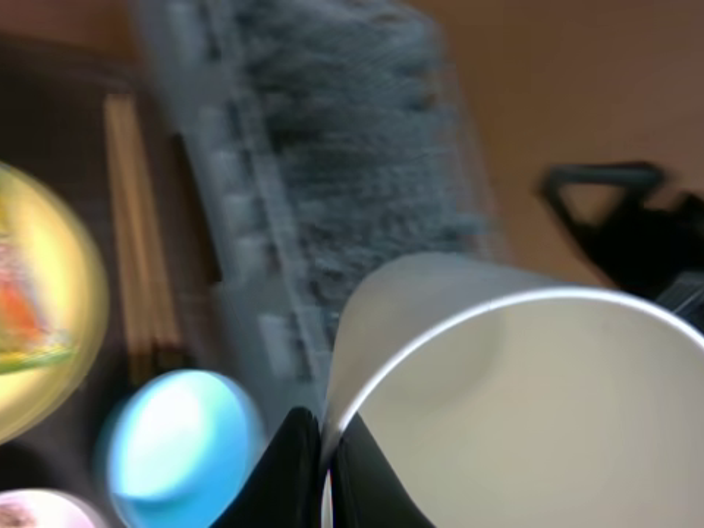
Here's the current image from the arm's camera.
[request] what's the real distance pixel <214, 151> to pixel <446, 103>
I need it in inches.
[reply] 19.5 inches
[request] Ranking pixel <71, 125> and pixel <446, 103> by distance from the camera, which comes out farther?
[reply] pixel <446, 103>
[request] Looking at this photo, would you say pixel <371, 143> is nearer to the camera than pixel <187, 471>?
[reply] nope
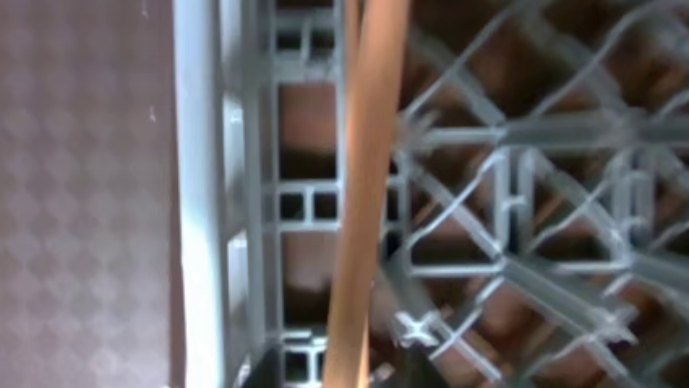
[request] what's the real distance pixel <563, 156> to pixel <67, 103>
I need it in inches.
[reply] 8.1 inches
